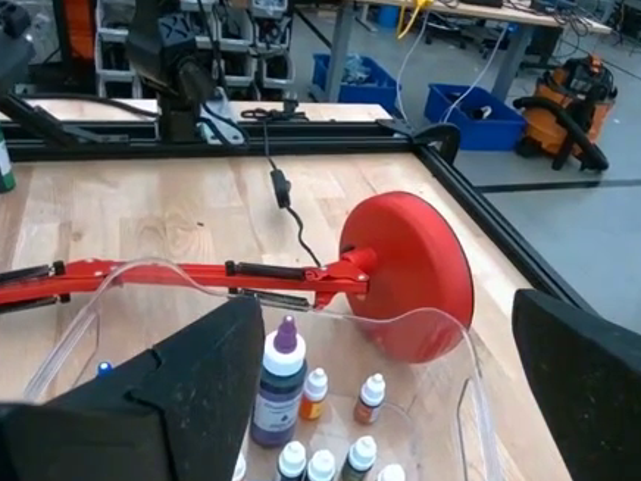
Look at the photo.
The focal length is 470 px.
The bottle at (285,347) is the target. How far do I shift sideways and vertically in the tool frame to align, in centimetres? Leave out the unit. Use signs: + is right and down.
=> (-4.8, 12.3)
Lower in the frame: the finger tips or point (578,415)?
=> point (578,415)
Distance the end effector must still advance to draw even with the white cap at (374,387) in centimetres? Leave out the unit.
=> 20.4
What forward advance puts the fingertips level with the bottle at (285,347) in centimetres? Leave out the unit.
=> 16.0
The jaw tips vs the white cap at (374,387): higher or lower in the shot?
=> higher
